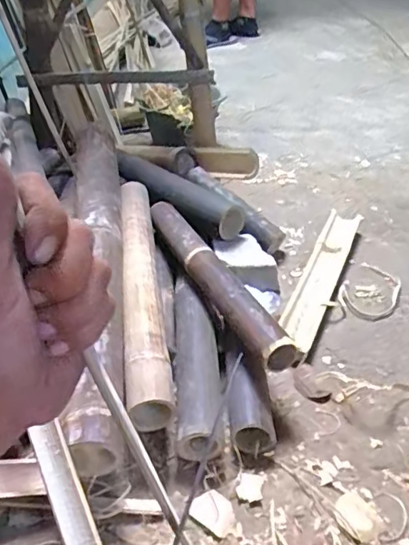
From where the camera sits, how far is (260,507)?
70.2 centimetres

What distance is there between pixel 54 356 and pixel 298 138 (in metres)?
1.451

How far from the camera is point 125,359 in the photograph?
29.72 inches

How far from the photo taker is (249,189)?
1385mm

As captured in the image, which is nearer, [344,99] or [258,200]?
[258,200]

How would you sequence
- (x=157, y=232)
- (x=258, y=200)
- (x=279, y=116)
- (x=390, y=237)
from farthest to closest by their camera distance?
(x=279, y=116) > (x=258, y=200) > (x=390, y=237) > (x=157, y=232)

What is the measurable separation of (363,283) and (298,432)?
373 mm

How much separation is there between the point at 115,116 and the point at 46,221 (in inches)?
57.84

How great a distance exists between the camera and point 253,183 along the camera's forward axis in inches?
55.23

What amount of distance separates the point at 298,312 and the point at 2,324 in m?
0.793

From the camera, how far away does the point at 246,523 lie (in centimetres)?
69.1

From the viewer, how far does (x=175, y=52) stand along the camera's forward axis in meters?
2.509

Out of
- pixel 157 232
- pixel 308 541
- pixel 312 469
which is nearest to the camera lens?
pixel 308 541

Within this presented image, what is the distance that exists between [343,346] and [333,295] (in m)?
0.121

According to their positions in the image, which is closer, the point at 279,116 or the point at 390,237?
the point at 390,237

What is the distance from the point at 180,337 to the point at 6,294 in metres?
0.651

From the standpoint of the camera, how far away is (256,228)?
1.112 m

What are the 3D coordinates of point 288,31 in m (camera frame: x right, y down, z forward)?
(0.382, -1.103, 2.456)

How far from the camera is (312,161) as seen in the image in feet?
4.851

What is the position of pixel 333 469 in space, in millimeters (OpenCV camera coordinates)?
(175, 266, 749)

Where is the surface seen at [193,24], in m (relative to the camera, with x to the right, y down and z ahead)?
(-0.025, -0.534, 1.149)

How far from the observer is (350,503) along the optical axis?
707 mm

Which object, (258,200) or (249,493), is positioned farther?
(258,200)
